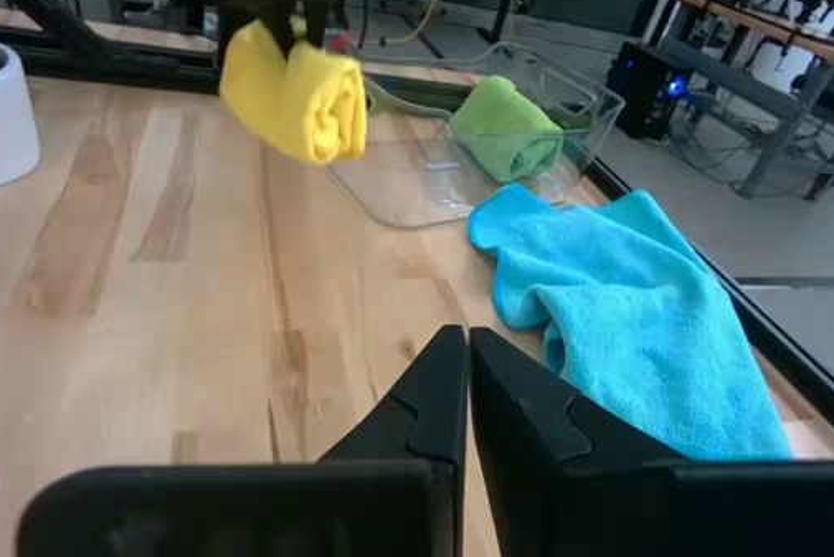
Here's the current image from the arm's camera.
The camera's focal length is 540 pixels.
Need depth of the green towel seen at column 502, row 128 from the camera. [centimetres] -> Depth: 50.5 cm.
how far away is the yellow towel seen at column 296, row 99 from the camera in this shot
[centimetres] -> Depth: 33.7 cm.
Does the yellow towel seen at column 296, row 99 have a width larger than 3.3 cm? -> yep
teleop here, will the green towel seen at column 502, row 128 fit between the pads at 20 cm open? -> yep
